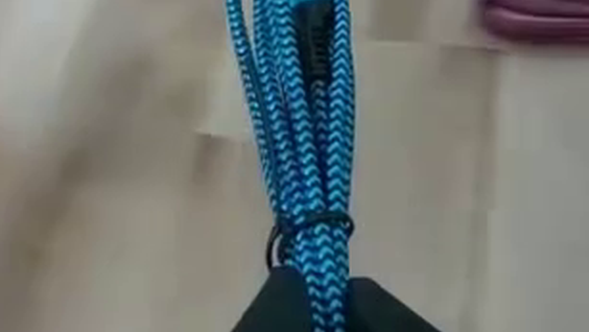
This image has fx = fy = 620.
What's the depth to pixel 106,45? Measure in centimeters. 22.0 cm
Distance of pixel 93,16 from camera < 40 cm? yep
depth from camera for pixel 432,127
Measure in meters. 0.185 m
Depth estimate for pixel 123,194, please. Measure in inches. 7.3 in
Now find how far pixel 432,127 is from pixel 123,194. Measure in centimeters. 9.4 cm
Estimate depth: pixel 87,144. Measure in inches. 7.8 in
